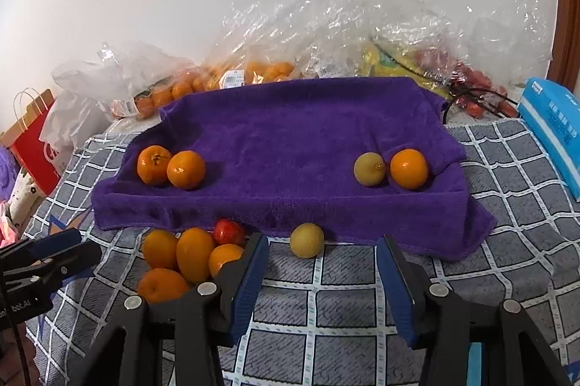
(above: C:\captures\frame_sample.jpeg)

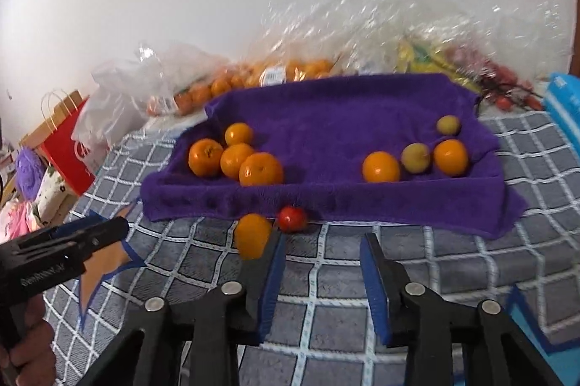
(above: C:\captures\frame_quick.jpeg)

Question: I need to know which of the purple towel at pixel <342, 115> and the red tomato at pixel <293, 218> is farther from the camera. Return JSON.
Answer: {"answer": "purple towel"}

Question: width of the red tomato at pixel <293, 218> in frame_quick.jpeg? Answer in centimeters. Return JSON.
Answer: {"answer_cm": 2.5}

